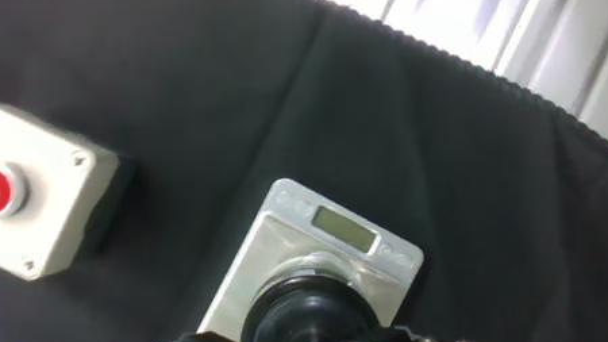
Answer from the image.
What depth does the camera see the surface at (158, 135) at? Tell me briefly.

The surface at (158, 135) appears at a camera distance of 16.1 inches.

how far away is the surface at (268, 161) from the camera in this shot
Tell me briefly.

The distance between the lens and the surface at (268, 161) is 16.0 inches.

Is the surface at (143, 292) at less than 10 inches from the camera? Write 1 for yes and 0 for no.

0

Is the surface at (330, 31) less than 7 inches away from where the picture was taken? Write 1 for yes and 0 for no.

0

